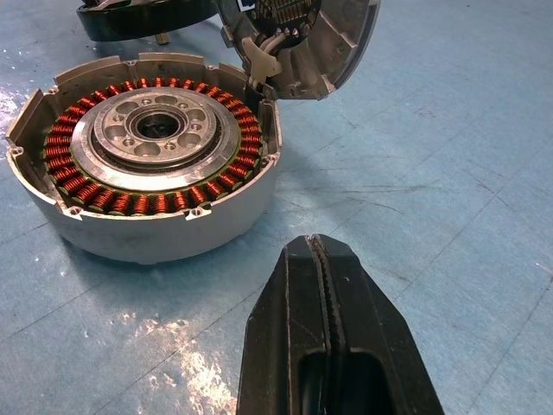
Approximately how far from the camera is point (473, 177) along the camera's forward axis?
0.553 feet

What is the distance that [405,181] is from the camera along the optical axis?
0.531 feet

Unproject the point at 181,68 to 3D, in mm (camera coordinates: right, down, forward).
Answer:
(-41, -64, 154)

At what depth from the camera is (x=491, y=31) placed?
0.278 m

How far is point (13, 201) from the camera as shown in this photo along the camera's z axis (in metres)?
0.136

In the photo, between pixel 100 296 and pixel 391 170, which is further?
pixel 391 170

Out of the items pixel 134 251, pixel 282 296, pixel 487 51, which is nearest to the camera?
pixel 282 296

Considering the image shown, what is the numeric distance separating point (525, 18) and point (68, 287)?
0.401 m

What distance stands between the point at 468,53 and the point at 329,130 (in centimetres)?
15.5

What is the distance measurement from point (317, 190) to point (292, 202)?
1.4 cm

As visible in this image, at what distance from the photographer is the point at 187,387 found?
10.2cm

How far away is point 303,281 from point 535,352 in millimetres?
102

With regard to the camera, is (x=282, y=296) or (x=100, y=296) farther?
(x=100, y=296)

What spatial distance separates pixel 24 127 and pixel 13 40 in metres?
0.138

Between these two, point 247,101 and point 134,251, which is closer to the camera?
point 134,251

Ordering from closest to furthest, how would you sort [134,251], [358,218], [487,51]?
[134,251]
[358,218]
[487,51]

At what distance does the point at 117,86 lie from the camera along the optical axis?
0.482ft

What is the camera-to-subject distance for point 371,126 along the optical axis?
18.6 cm

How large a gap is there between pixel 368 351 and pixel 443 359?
0.239 ft

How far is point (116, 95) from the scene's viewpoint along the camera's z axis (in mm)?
138

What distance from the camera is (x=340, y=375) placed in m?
0.061

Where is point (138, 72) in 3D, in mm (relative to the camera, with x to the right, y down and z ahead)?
(-60, -61, 151)

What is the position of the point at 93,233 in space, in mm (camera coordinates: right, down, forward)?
(-53, 7, 101)
